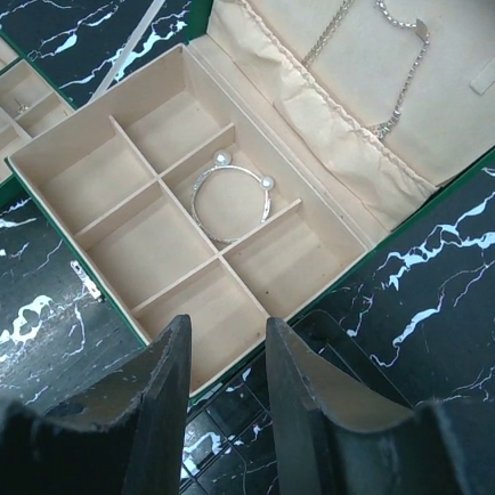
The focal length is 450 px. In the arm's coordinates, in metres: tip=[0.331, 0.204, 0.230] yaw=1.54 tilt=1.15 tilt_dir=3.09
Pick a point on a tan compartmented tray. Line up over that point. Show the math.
Tan compartmented tray: pixel (112, 172)
Going straight down, the gripper lands at: (220, 365)
Gap right in the image ≈ -0.094 m
Gap up in the image ≈ 0.164 m
Image right, in the arm's axes = (cos(yaw), sin(yaw)) = (cos(1.54), sin(1.54)) = (0.031, 1.000)
Image up, in the arm's axes = (-sin(yaw), cos(yaw)) = (-1.000, 0.031)
Move = gap right × image right + gap up × image up = -0.094 × (0.031, 1.000) + 0.164 × (-1.000, 0.031) = (-0.167, -0.089) m
Goal = tip + move = (0.331, 0.204) + (-0.167, -0.089) = (0.164, 0.115) m
Distance to move = √((-0.167)² + (-0.089)²) = 0.189 m
Lined up already (within 0.02 m)? 0.189 ≥ 0.02, so no
